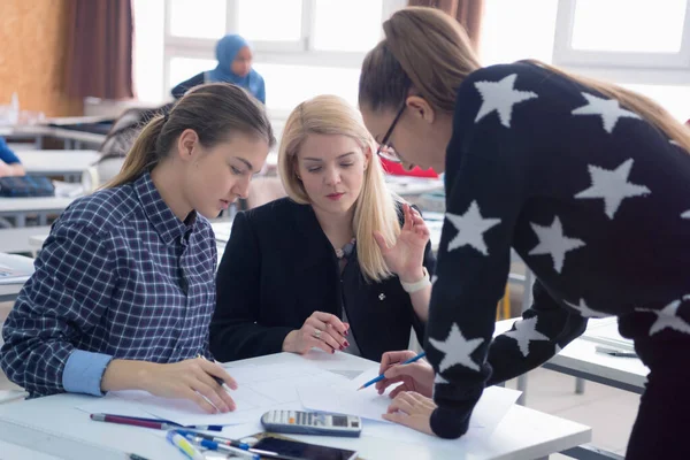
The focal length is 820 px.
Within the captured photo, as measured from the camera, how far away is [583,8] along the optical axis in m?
4.66

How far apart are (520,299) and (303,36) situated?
282 centimetres

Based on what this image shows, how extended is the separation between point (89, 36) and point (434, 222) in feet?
16.8

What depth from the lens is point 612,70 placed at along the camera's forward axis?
4633mm

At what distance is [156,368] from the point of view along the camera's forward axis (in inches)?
48.7

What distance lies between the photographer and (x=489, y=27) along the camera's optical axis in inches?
197

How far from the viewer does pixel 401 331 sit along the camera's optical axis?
185 cm

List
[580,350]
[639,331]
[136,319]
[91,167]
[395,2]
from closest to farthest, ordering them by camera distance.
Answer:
[639,331]
[136,319]
[580,350]
[91,167]
[395,2]

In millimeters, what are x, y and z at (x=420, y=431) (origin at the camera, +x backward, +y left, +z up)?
(-1179, -109, -291)

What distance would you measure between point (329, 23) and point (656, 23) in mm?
2517

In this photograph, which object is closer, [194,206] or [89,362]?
[89,362]

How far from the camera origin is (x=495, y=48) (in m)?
5.01

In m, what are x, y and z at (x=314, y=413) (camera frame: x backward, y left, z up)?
(-1.19, 0.04, -0.27)

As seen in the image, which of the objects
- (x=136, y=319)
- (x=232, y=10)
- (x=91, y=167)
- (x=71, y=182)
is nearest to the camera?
(x=136, y=319)

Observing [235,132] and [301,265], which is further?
[301,265]

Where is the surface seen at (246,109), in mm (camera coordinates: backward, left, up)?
(-1529, 184, 225)

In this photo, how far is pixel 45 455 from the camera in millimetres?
1105

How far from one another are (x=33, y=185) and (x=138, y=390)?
2.24 meters

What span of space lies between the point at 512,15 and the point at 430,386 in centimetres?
403

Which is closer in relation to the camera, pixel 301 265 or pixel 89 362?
pixel 89 362

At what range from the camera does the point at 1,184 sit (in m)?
3.20

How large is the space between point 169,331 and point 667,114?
0.92 metres

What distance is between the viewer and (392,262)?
1.61 metres
